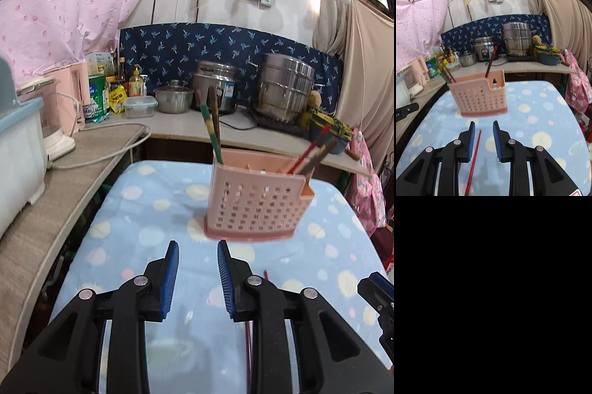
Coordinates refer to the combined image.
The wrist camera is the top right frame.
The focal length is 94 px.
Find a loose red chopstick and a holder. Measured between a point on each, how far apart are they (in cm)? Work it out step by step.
Loose red chopstick: pixel (475, 154), depth ≈ 22.8 cm
Holder: pixel (479, 98), depth ≈ 30.0 cm
Offset across the image ≈ 15.5 cm
Depth offset = 30.0 - 22.8 = 7.2 cm
Straight-line distance = sqrt(offset across the image^2 + depth offset^2) = sqrt(15.5^2 + 7.2^2) = 17.1 cm
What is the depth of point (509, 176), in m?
0.160
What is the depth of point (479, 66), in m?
0.800
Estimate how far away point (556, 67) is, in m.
0.536
